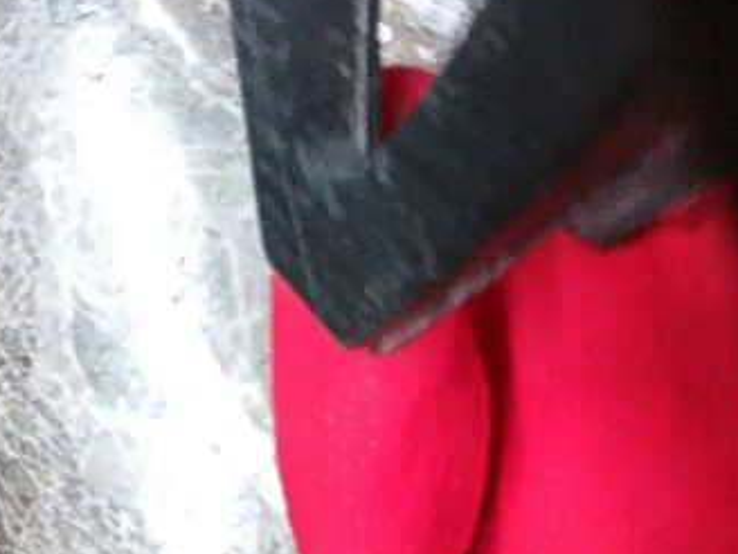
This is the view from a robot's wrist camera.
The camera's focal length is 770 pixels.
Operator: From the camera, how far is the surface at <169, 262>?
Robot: about 9.8 centimetres
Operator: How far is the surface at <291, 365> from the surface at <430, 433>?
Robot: about 1.5 centimetres
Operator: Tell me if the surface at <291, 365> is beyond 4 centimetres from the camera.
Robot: yes
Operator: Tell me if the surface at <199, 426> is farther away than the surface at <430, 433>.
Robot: yes
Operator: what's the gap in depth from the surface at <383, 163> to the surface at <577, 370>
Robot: about 3.6 centimetres
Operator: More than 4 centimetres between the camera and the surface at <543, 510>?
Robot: yes
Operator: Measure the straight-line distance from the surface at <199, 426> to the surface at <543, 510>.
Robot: about 4.5 centimetres
